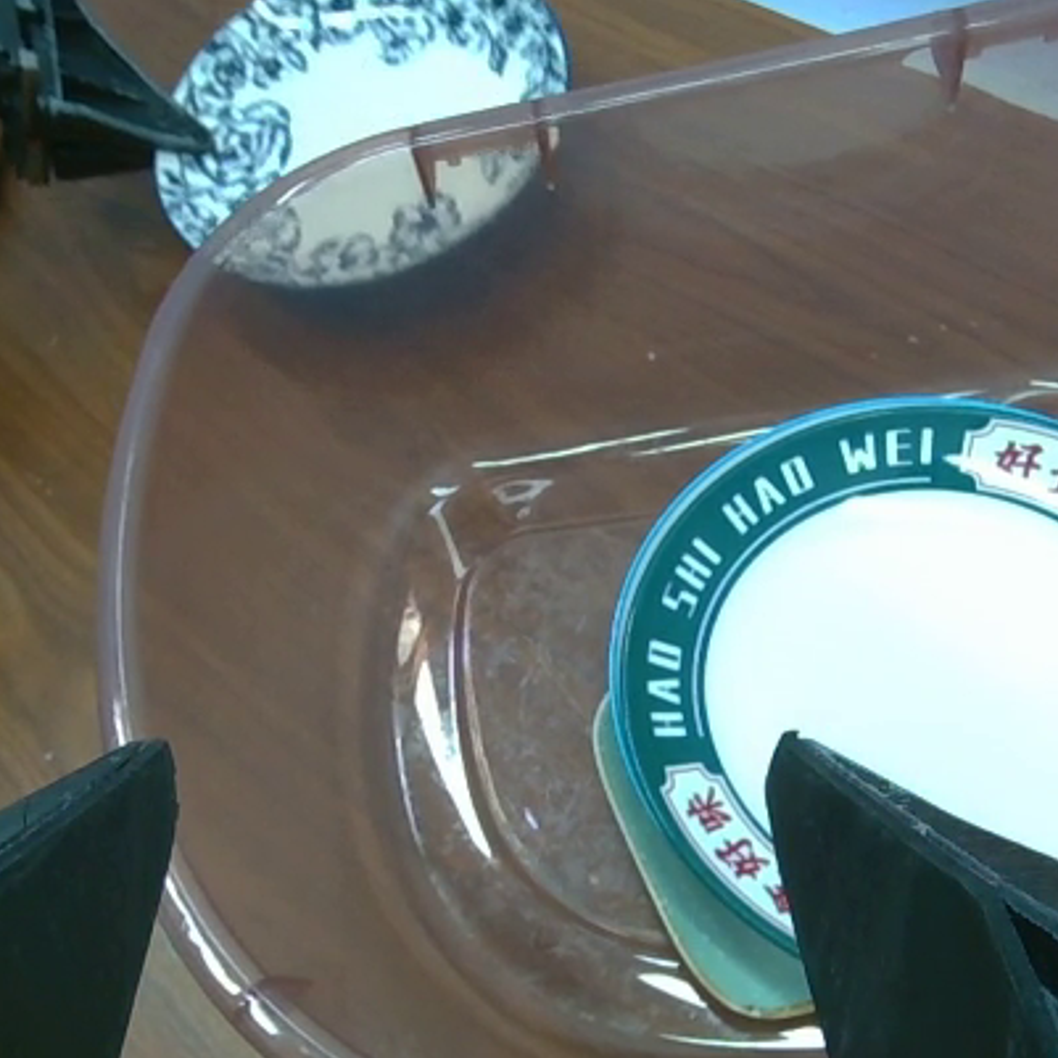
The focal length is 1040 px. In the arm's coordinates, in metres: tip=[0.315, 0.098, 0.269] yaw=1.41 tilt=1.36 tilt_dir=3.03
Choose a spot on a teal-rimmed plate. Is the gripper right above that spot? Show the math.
Teal-rimmed plate: pixel (951, 592)
Where the gripper would land: (629, 1005)
Error right in the image ≈ 0.118 m
Error up in the image ≈ 0.114 m
Image right, in the arm's axes = (cos(yaw), sin(yaw)) = (cos(1.41), sin(1.41)) = (0.160, 0.987)
Image up, in the arm's axes = (-sin(yaw), cos(yaw)) = (-0.987, 0.160)
Move = error right × image right + error up × image up = 0.118 × (0.160, 0.987) + 0.114 × (-0.987, 0.160) = (-0.094, 0.135) m
Target = tip + move = (0.315, 0.098) + (-0.094, 0.135) = (0.221, 0.233) m
Distance to move = √((-0.094)² + 0.135²) = 0.165 m
Lined up (within 0.02 m)? 0.165 ≥ 0.02, so no
